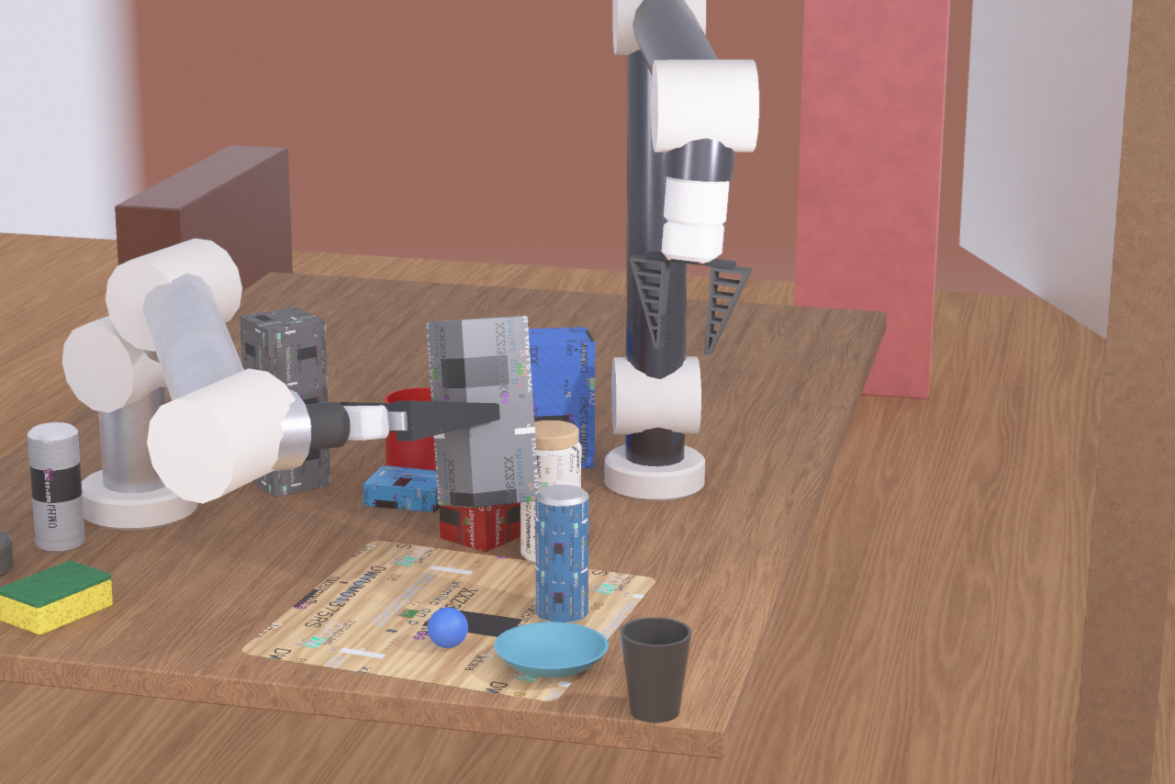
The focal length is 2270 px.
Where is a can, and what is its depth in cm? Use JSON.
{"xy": [562, 554], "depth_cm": 224.5}
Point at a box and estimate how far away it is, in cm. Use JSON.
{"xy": [485, 377], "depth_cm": 228.4}
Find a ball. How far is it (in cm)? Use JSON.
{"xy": [447, 627], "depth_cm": 219.7}
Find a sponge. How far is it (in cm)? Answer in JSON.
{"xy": [55, 597], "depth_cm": 224.9}
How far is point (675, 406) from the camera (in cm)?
259.0
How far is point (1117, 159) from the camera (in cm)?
612.8
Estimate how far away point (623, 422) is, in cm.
259.7
